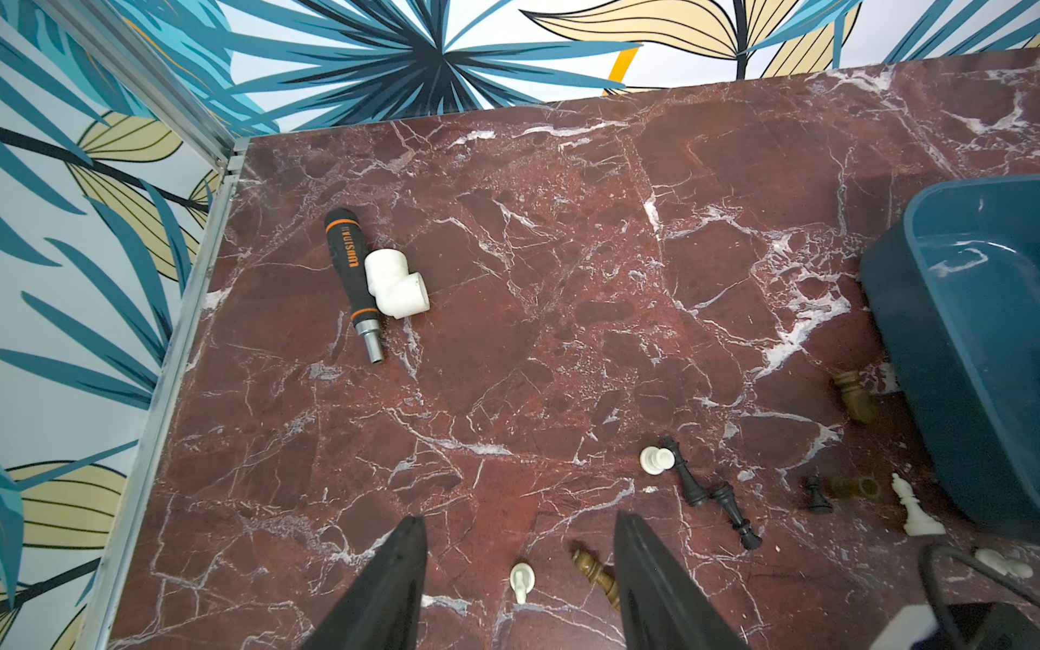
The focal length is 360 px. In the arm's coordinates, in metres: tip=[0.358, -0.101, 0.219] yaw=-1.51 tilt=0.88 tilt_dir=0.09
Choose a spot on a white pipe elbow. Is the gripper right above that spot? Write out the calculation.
White pipe elbow: at (398, 290)
Going straight down, the gripper lands at: (529, 505)
Offset right in the image ~ -0.112 m
Offset up in the image ~ 0.162 m
Image right, in the arm's axes = (cos(yaw), sin(yaw)) = (cos(-1.51), sin(-1.51)) = (0.061, -0.998)
Image up, in the arm's axes = (-sin(yaw), cos(yaw)) = (0.998, 0.061)
Move = offset right * image right + offset up * image up = -0.112 * (0.061, -0.998) + 0.162 * (0.998, 0.061) = (0.155, 0.122) m
New position = tip + move = (0.358, -0.101) + (0.155, 0.122) = (0.513, 0.021) m
Length of the move = sqrt(0.155**2 + 0.122**2) = 0.197 m
Lined up (within 0.02 m)? 0.197 >= 0.02, so no
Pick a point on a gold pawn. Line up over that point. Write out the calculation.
Gold pawn: at (590, 567)
Going straight down, the gripper lands at: (529, 505)
Offset right in the image ~ 0.044 m
Offset up in the image ~ -0.038 m
Image right, in the arm's axes = (cos(yaw), sin(yaw)) = (cos(-1.51), sin(-1.51)) = (0.061, -0.998)
Image up, in the arm's axes = (-sin(yaw), cos(yaw)) = (0.998, 0.061)
Move = offset right * image right + offset up * image up = 0.044 * (0.061, -0.998) + (-0.038) * (0.998, 0.061) = (-0.035, -0.046) m
New position = tip + move = (0.358, -0.101) + (-0.035, -0.046) = (0.323, -0.147) m
Length of the move = sqrt((-0.035)**2 + (-0.046)**2) = 0.058 m
Already lined up (within 0.02 m)? 0.058 >= 0.02, so no
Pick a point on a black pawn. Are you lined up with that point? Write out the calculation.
Black pawn: at (723, 497)
Going straight down, the gripper lands at: (529, 505)
Offset right in the image ~ 0.142 m
Offset up in the image ~ 0.004 m
Image right, in the arm's axes = (cos(yaw), sin(yaw)) = (cos(-1.51), sin(-1.51)) = (0.061, -0.998)
Image up, in the arm's axes = (-sin(yaw), cos(yaw)) = (0.998, 0.061)
Move = offset right * image right + offset up * image up = 0.142 * (0.061, -0.998) + 0.004 * (0.998, 0.061) = (0.013, -0.141) m
New position = tip + move = (0.358, -0.101) + (0.013, -0.141) = (0.371, -0.242) m
Length of the move = sqrt(0.013**2 + (-0.141)**2) = 0.142 m
Lined up (within 0.02 m)? 0.142 >= 0.02, so no
